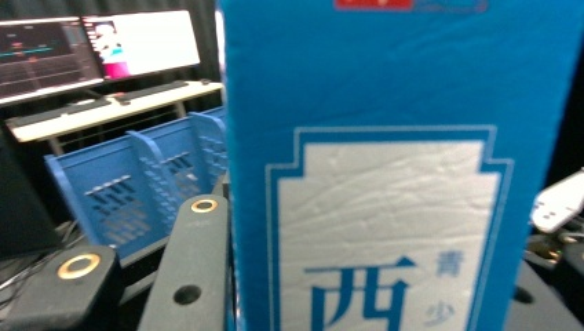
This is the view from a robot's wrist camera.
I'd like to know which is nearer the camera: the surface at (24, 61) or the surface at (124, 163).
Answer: The surface at (124, 163).
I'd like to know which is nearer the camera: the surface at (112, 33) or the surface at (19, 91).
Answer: The surface at (19, 91).
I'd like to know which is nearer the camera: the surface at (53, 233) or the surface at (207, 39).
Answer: The surface at (53, 233).
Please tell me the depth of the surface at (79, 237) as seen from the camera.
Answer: 1.72 m.
